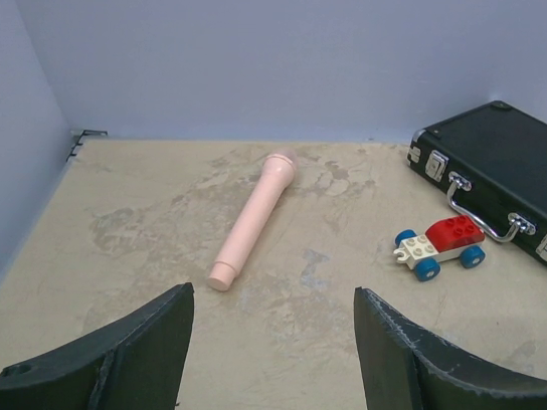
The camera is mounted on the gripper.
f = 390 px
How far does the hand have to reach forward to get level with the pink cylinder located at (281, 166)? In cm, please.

33.8

